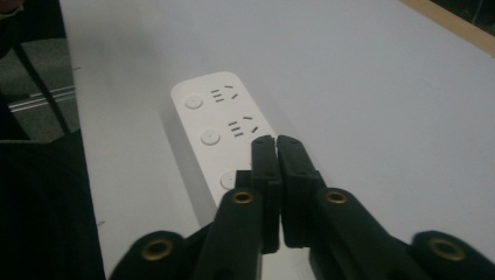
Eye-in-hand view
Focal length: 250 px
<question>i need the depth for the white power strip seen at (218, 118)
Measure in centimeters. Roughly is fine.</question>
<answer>22 cm.</answer>
